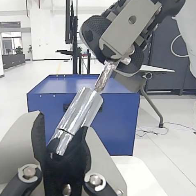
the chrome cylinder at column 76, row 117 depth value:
0.4 feet
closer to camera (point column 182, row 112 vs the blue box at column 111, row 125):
The blue box at column 111, row 125
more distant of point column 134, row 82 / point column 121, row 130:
Point column 134, row 82
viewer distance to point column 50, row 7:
23.9 feet
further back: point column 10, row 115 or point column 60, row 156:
Point column 10, row 115
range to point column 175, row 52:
15.0 feet
